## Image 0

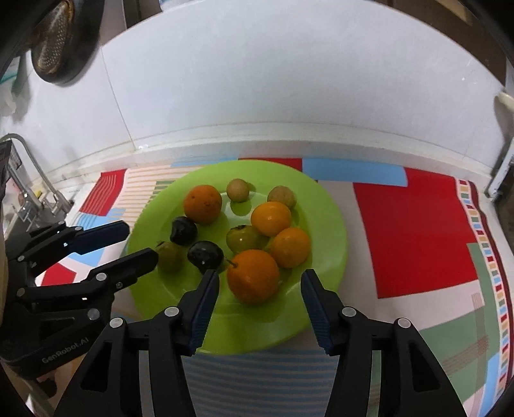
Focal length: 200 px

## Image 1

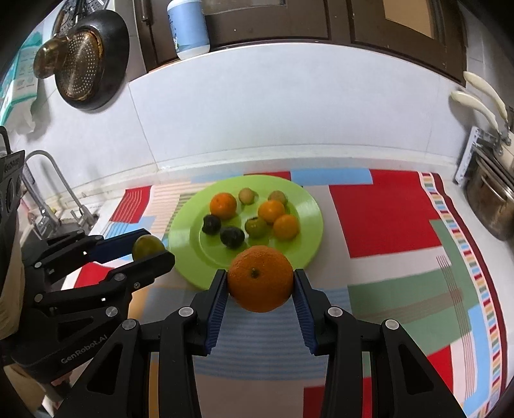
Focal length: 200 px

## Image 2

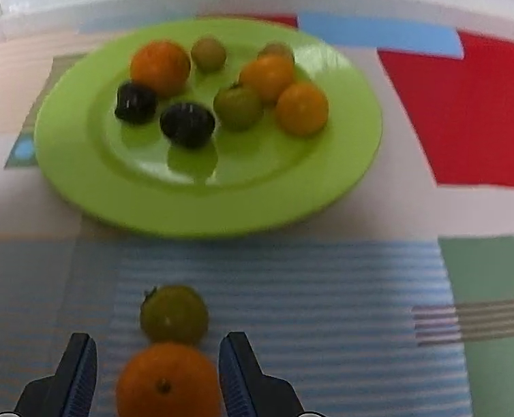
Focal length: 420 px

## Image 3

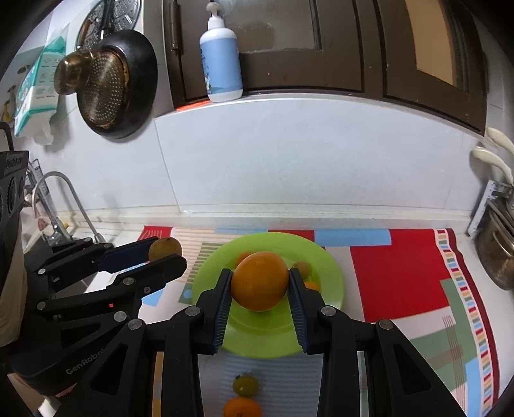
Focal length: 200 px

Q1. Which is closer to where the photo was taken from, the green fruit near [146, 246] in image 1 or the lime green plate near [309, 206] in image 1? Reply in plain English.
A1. The green fruit is the nearer one.

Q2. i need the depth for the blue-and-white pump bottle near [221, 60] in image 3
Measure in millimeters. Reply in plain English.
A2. That's 221 mm.

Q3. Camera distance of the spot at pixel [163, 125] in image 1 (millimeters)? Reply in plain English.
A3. I'd estimate 308 mm.

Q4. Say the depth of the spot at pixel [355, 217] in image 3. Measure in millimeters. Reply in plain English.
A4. The spot at pixel [355, 217] in image 3 sits about 337 mm away.

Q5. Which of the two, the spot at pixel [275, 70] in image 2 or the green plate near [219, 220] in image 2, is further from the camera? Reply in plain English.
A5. The spot at pixel [275, 70] in image 2, by depth.

